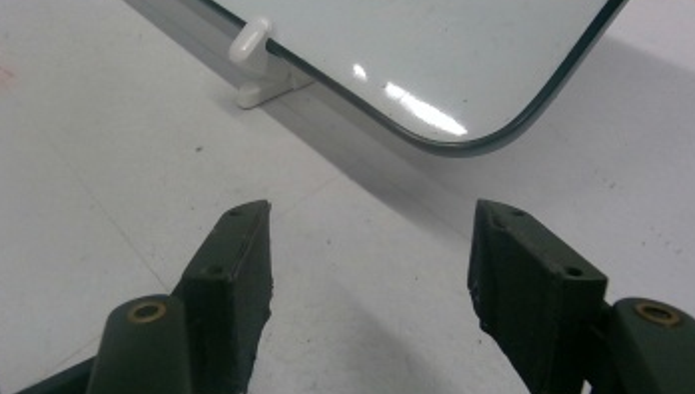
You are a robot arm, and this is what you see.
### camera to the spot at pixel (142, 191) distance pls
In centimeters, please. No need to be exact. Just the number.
17

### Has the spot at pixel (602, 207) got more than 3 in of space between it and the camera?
yep

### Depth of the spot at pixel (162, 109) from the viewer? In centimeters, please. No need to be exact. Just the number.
20

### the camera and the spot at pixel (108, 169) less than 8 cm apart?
nope

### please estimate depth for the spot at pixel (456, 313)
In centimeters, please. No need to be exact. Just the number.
14

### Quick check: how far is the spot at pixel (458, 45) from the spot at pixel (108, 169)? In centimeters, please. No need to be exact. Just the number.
14

